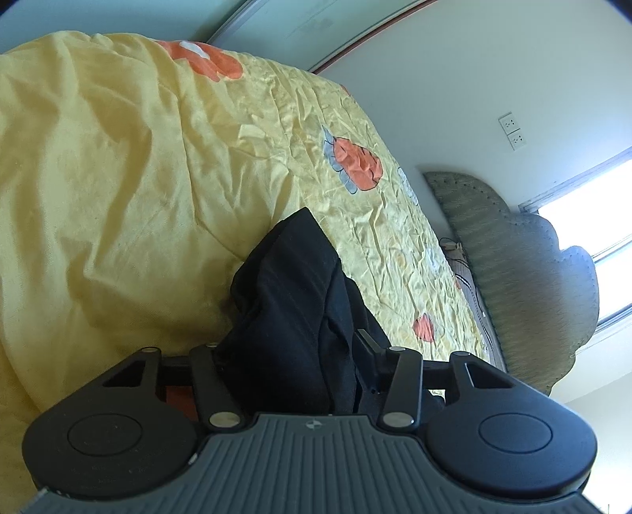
Operator: What's the z-distance of the spot at (185, 353) from the camera?
Robot: Roughly 12.3cm
Operator: Need depth of the spot at (342, 51) from the camera.
Robot: Roughly 117.4cm
Operator: Could you estimate how far the yellow bedspread seen at (119, 178) is from the camera?
Robot: Roughly 11.7cm
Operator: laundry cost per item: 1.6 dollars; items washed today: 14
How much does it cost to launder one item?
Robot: It costs 1.6 dollars per item.
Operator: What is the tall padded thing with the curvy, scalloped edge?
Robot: It is the headboard of a bed.
Operator: camera to the grey-green headboard seen at (514, 277) distance pls
Robot: Roughly 133.8cm
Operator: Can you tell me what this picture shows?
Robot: A black gripper is holding or touching a piece of dark fabric on a bed with a yellow floral cover, with a padded headboard and a bright window in the background.
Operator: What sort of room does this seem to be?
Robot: A bedroom
